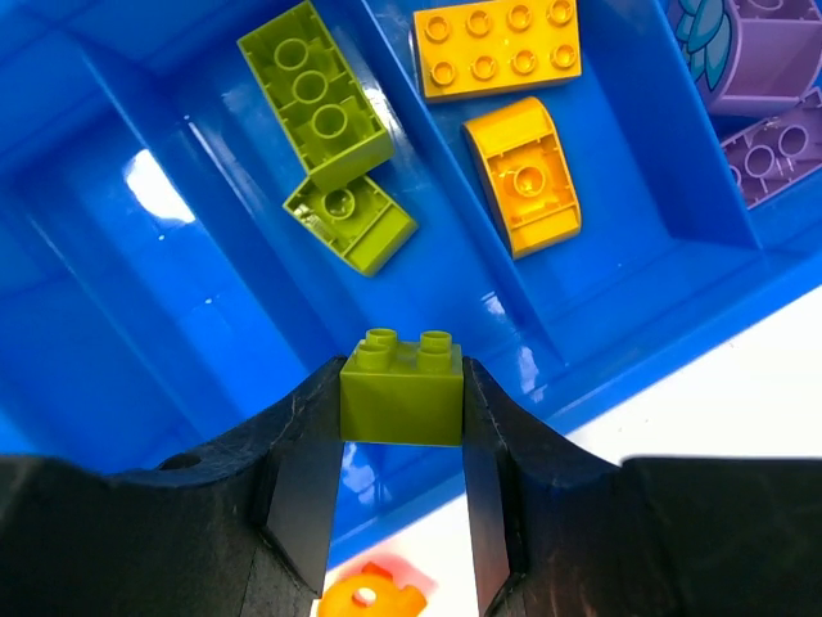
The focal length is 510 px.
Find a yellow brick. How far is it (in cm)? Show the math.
Pixel: (480, 48)
Edge pixels: (419, 56), (578, 35)
Span in the image = √((578 − 419)² + (56 − 35)²) = 160 px
Actual span ≈ 6.4 cm
Depth = focal length × actual span ÷ span in the image = 510 × 6.4 ÷ 160 = 20.4 cm
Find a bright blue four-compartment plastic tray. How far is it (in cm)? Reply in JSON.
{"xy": [163, 314], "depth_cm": 23.1}
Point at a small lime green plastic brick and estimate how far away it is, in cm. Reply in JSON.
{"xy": [401, 388], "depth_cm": 12.7}
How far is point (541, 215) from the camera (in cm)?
20.9
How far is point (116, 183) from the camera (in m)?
0.216
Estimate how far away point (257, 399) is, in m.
0.243
